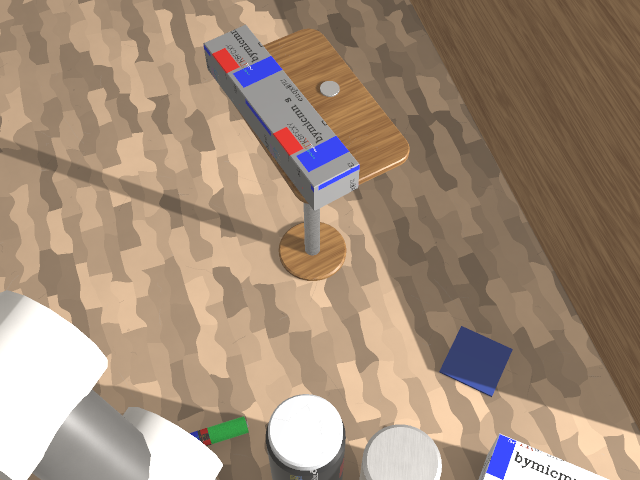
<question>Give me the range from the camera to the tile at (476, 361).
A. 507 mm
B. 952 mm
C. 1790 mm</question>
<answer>B.</answer>
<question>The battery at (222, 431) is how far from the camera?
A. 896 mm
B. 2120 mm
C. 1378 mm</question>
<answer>A.</answer>
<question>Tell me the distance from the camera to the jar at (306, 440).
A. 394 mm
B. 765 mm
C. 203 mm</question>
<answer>B.</answer>
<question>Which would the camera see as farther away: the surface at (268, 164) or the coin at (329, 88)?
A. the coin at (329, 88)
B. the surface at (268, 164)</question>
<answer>B.</answer>
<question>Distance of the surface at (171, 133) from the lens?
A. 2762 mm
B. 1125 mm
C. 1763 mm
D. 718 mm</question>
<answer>B.</answer>
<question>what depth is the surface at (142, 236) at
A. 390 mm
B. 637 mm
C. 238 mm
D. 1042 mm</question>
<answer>D.</answer>
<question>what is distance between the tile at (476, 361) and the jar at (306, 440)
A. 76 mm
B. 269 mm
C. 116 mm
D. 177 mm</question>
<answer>B.</answer>
